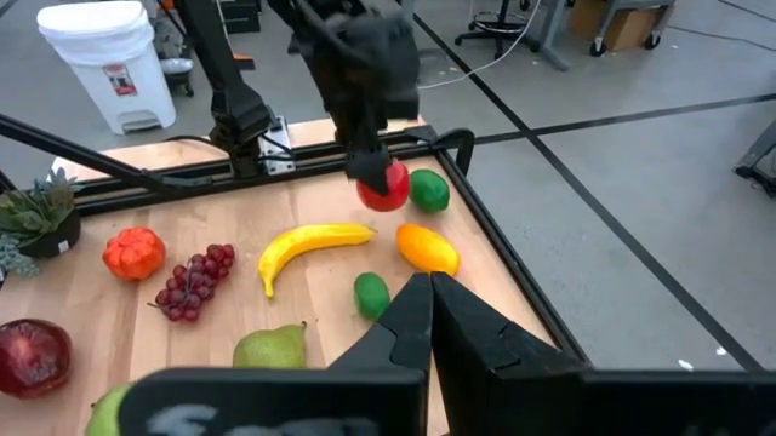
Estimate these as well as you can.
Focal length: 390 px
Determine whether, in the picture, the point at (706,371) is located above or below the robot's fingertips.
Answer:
Below
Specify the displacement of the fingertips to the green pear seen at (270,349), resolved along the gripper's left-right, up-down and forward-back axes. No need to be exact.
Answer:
Left: 14 cm, down: 23 cm and forward: 26 cm
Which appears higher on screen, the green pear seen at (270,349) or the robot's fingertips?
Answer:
The robot's fingertips
